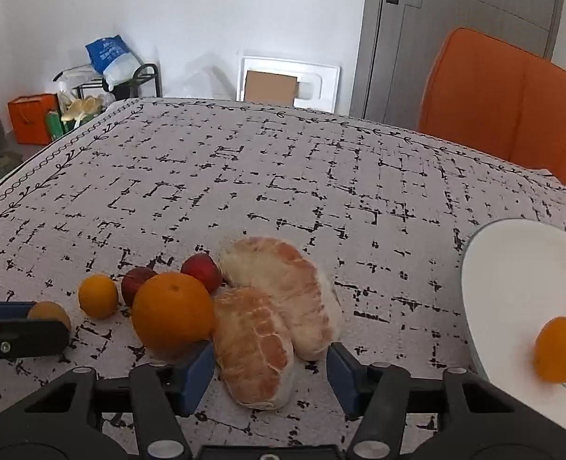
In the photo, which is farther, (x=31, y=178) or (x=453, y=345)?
(x=31, y=178)

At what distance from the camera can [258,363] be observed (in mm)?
151

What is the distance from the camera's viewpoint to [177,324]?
15.1 centimetres

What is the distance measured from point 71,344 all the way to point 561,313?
32.5cm

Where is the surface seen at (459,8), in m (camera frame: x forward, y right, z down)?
(1.144, 0.756, -0.965)

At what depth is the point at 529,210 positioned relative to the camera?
0.297m

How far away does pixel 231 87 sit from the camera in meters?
1.637

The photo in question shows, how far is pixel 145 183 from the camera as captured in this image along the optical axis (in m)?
0.280

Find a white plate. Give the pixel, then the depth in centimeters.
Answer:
[508,274], 20.3 centimeters

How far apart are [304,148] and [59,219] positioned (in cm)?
23.3

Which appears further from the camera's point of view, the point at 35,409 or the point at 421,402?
the point at 421,402

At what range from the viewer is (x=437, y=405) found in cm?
7.7

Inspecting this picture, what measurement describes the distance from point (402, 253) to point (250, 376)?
0.138m

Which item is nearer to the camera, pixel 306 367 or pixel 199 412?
pixel 199 412

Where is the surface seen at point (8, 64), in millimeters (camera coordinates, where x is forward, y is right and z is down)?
(1727, -1928, -1262)

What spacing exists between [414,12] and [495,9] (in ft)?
1.240

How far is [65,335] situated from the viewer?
149 mm

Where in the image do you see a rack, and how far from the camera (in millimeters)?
(158, 82), 1703 millimeters

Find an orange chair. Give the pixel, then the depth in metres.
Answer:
(514,104), 0.569 metres

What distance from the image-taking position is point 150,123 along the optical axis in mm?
386
